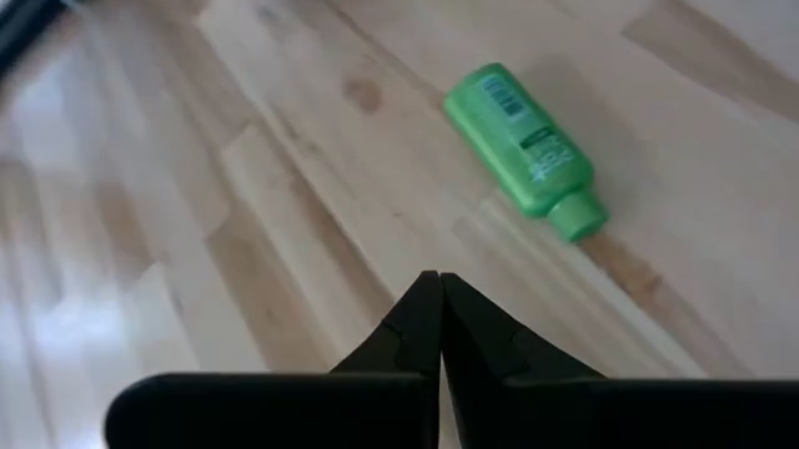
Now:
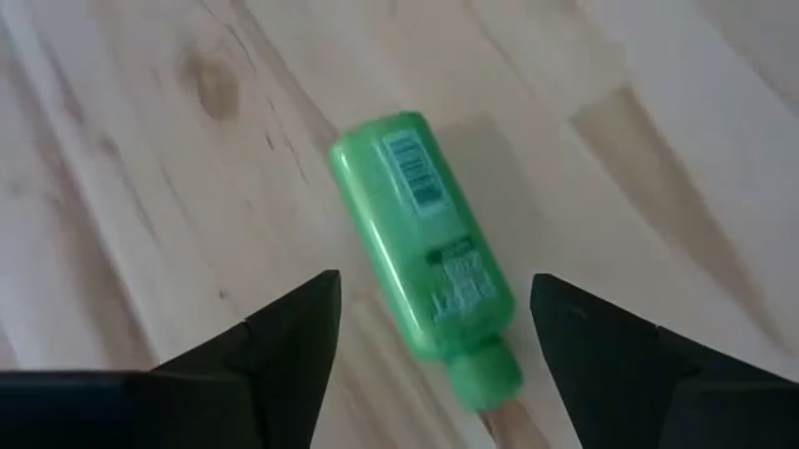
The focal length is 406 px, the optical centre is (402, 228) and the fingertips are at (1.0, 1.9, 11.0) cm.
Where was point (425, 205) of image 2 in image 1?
[513, 114]
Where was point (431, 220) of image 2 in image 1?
[518, 122]
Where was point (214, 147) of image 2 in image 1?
[373, 129]
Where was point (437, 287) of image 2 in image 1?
[530, 162]
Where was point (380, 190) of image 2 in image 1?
[478, 114]
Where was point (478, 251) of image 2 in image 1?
[557, 135]
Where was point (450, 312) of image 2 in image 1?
[541, 174]
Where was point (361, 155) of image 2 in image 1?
[464, 98]
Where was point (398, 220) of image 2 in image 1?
[495, 128]
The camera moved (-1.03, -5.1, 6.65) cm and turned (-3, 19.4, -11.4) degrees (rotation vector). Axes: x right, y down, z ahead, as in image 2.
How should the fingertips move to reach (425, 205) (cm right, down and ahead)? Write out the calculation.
In image 1: (513, 114)
Lens distortion: small
With the camera's turn undone = (513, 114) rotated by (3, -19.4, 11.4) degrees = (396, 106)
Shift in y = 106 - 205 = -99 px
Pixels from centre = 106 - 228 = -122 px
Depth = (focal length * move down - pixels from centre * move ahead) / shift = (406 * (-5.1) - (-122) * 6.65) / (-99) = (-2070.6 - (-811.3)) / (-99) = -1259.3 / (-99) = 12.7 cm
Right of the camera = (x - centre x) * depth / focal length = (425 - 402) * 12.7 / 406 = 0.7 cm
Down from the camera = (y - centre y) * depth / focal length = (205 - 228) * 12.7 / 406 = -0.7 cm
Offset = (right, down, depth) - fingertips = (0.7, -0.7, 12.7) - (1.0, 1.9, 11.0) = (-0.3, -2.6, 1.7) cm
If I closed now, would that point be between the fingertips? no
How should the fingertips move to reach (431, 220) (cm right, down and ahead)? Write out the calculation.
In image 1: (518, 122)
Lens distortion: small
With the camera's turn undone = (518, 122) rotated by (3, -19.4, 11.4) degrees = (399, 115)
Shift in y = 115 - 220 = -105 px
Pixels from centre = 115 - 228 = -113 px
Depth = (focal length * move down - pixels from centre * move ahead) / shift = (406 * (-5.1) - (-113) * 6.65) / (-105) = (-2070.6 - (-751.45)) / (-105) = -1319.15 / (-105) = 12.6 cm
Right of the camera = (x - centre x) * depth / focal length = (431 - 402) * 12.6 / 406 = 0.9 cm
Down from the camera = (y - centre y) * depth / focal length = (220 - 228) * 12.6 / 406 = -0.2 cm
Offset = (right, down, depth) - fingertips = (0.9, -0.2, 12.6) - (1.0, 1.9, 11.0) = (-0.1, -2.1, 1.6) cm
If I closed now, would that point be between the fingertips? no
